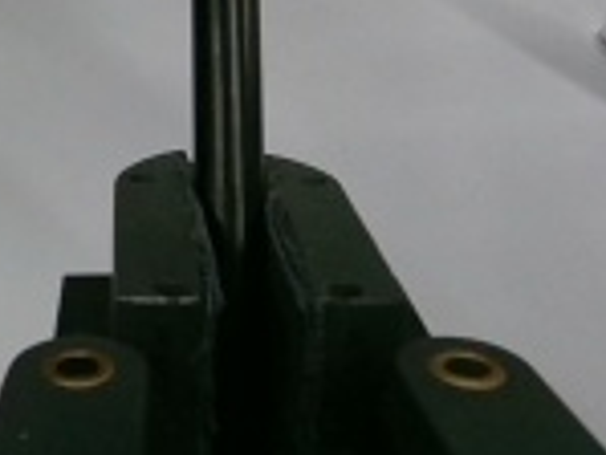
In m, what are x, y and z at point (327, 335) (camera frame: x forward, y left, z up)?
(0.075, -0.002, -0.009)

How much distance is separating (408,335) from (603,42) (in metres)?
0.225

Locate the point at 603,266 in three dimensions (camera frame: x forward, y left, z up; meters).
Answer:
(0.229, -0.070, -0.009)

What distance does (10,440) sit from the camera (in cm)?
5.9

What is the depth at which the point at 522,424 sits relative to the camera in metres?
0.067

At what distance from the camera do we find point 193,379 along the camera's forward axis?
0.245ft

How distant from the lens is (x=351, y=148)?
24.2 cm

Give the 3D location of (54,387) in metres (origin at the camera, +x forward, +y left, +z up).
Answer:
(0.065, 0.019, -0.012)

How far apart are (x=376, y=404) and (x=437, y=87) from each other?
192 mm

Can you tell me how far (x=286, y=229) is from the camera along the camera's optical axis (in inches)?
3.42

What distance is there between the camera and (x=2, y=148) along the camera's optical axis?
226 millimetres

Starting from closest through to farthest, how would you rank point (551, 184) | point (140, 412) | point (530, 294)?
1. point (140, 412)
2. point (530, 294)
3. point (551, 184)

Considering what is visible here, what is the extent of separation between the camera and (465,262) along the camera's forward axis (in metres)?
0.224

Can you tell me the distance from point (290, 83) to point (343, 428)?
0.610 feet

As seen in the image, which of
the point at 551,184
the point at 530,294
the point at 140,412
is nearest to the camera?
the point at 140,412

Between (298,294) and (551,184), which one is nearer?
(298,294)

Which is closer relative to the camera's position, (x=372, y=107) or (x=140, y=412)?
(x=140, y=412)

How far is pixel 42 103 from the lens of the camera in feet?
0.779

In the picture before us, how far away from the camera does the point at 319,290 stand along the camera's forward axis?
0.076 meters

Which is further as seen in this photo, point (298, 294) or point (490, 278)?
point (490, 278)

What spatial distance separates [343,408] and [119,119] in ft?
0.574

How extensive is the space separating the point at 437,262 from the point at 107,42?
11.4 cm
